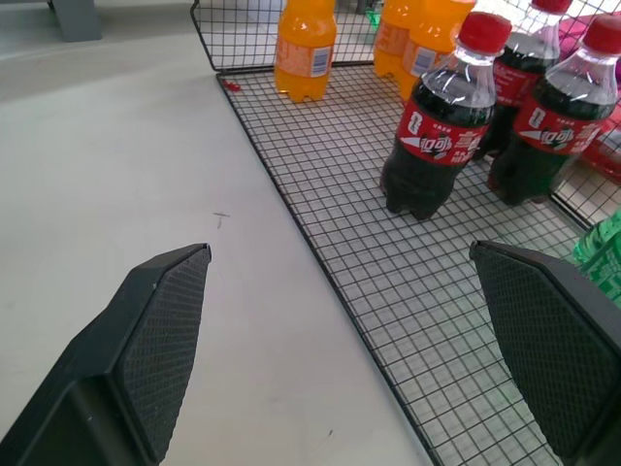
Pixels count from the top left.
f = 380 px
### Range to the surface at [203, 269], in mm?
~98 mm

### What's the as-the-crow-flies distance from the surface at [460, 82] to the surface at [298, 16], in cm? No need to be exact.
~19 cm

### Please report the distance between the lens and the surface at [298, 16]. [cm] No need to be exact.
~36 cm

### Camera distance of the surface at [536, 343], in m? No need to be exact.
~0.07 m

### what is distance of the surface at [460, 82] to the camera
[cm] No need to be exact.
~25 cm

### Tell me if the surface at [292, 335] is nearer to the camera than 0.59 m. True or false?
True

